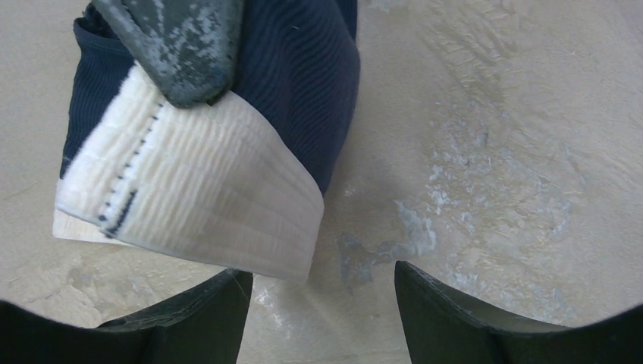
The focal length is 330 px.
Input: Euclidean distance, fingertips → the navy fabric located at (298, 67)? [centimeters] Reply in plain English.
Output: Something like 9.2 centimetres.
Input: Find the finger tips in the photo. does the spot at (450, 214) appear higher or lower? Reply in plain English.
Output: The spot at (450, 214) is higher in the photo.
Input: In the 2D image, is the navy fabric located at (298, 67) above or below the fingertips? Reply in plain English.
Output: In the 2D image, the navy fabric located at (298, 67) is above the fingertips.
